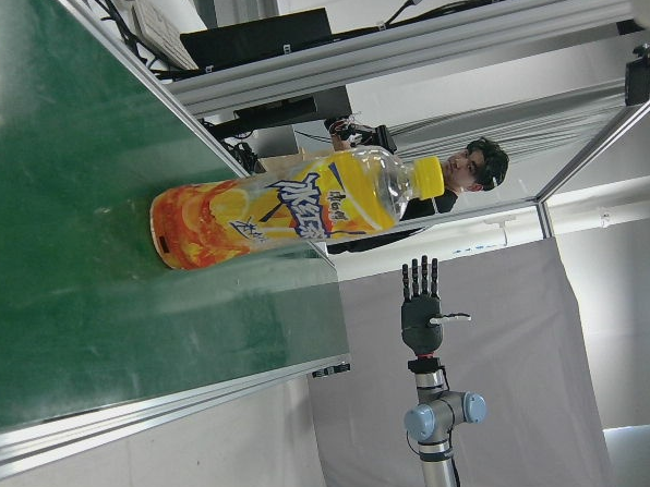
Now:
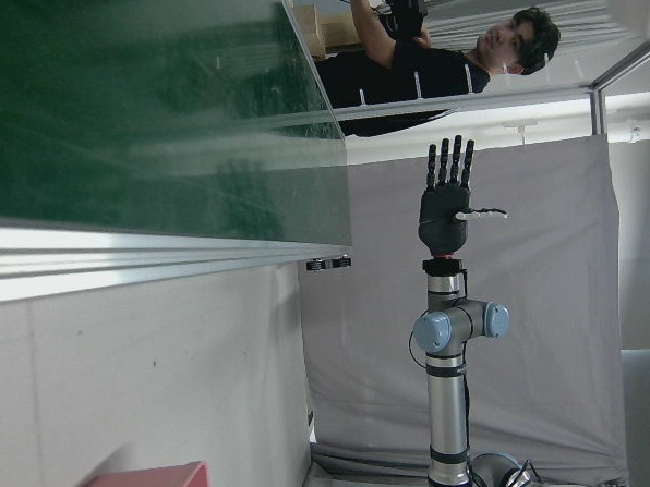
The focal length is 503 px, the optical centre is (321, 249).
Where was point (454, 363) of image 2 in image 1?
[441, 448]
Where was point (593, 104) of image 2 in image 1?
[540, 213]
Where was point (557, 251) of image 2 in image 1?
[530, 340]
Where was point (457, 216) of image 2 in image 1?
[431, 321]
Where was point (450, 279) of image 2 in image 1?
[434, 375]
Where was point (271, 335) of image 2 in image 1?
[286, 437]
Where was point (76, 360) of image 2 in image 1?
[151, 460]
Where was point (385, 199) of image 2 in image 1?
[376, 307]
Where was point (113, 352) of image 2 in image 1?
[172, 454]
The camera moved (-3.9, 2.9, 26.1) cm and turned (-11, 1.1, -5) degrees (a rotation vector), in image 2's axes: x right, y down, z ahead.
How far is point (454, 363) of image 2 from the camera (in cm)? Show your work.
Match in image 1: (441, 448)
Lens distortion: small
Without the rotation = (441, 448) rotated by (11, -1.1, 5) degrees = (412, 351)
Disparity in x = 412 - 454 = -42 px
Pixels from centre = 412 - 321 = 91 px
Depth = (focal length * move right - pixels from centre * move ahead) / disparity = (503 * (-3.9) - 91 * 26.1) / (-42) = (-1961.7 - 2375.1) / (-42) = -4336.8 / (-42) = 103.3 cm
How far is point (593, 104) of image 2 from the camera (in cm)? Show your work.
Match in image 1: (540, 213)
Lens distortion: small
Without the rotation = (540, 213) rotated by (11, -1.1, 5) degrees = (541, 134)
Disparity in x = 541 - 593 = -52 px
Pixels from centre = 541 - 321 = 220 px
Depth = (focal length * move right - pixels from centre * move ahead) / disparity = (503 * (-3.9) - 220 * 26.1) / (-52) = (-1961.7 - 5742) / (-52) = -7703.7 / (-52) = 148.1 cm
